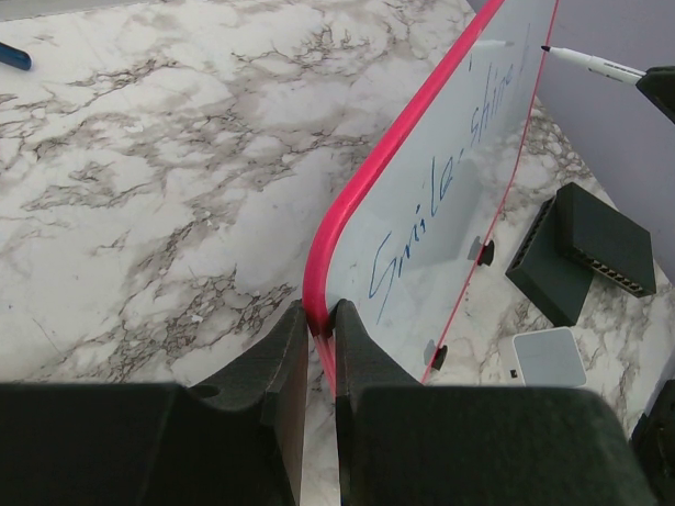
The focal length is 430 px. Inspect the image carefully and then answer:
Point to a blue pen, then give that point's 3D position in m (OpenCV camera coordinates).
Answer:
(8, 54), at (-0.254, -0.153, 0.333)

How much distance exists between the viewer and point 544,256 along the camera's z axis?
20.47 inches

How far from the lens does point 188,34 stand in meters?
0.43

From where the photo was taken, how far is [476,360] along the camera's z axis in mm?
448

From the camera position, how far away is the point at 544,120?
67.4 cm

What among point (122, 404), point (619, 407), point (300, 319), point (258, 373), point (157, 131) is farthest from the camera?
point (619, 407)

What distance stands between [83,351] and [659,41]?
763 millimetres

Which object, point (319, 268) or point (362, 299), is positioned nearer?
point (319, 268)

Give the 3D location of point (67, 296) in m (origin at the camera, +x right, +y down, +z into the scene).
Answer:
(-0.194, 0.032, 0.309)

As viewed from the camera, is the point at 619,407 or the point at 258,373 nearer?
the point at 258,373

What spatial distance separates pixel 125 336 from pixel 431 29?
578 mm

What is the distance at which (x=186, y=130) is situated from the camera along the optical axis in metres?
0.40

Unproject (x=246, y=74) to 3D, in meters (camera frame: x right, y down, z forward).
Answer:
(-0.094, -0.186, 0.448)

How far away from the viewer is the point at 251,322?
1.179 ft

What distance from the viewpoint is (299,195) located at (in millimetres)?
422

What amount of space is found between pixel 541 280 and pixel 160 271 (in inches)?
16.25

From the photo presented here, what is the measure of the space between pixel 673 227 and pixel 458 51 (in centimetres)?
68.0

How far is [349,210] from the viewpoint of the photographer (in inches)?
5.12
